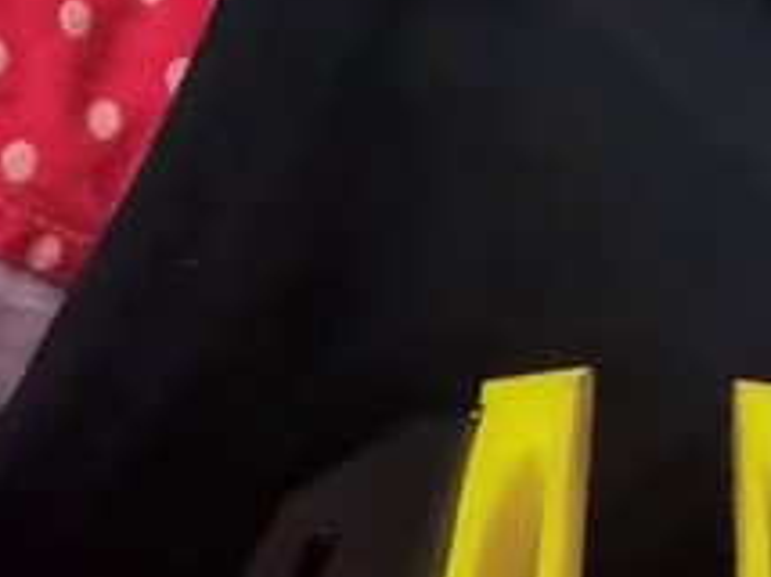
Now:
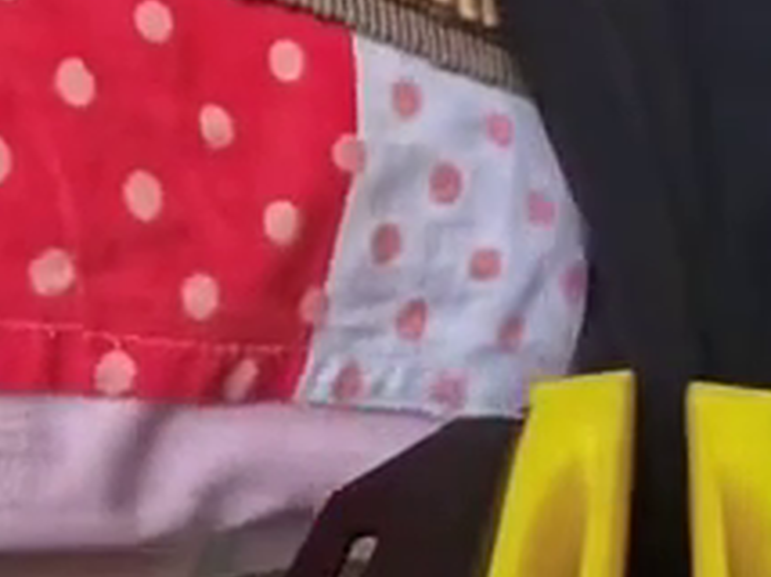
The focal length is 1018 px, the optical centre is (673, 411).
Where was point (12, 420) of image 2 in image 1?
out of view
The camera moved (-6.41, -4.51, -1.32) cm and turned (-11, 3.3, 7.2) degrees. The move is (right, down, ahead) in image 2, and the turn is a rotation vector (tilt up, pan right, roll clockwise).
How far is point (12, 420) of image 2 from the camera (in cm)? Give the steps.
Same point in image 1: out of view, so can't triangulate
Depth by eye ≈ 14.9 cm
